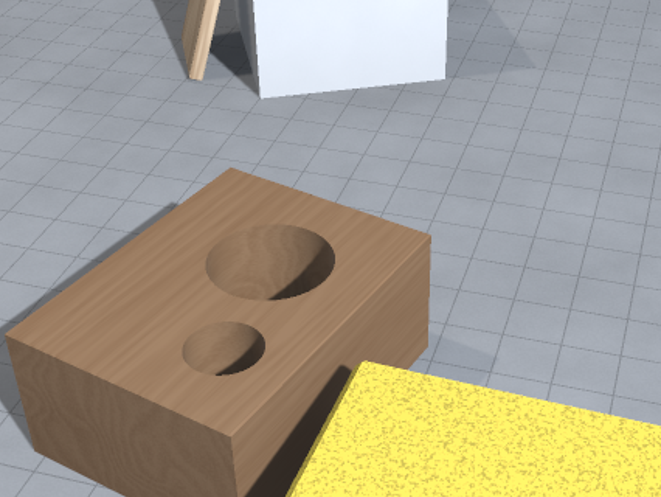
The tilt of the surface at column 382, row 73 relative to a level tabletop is 90°.
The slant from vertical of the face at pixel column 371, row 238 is 90°.
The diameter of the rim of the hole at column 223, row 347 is 2.1 cm.
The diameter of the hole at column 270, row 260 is 3.7 cm.
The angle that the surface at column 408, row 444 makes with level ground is 0°.
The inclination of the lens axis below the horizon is 35°.
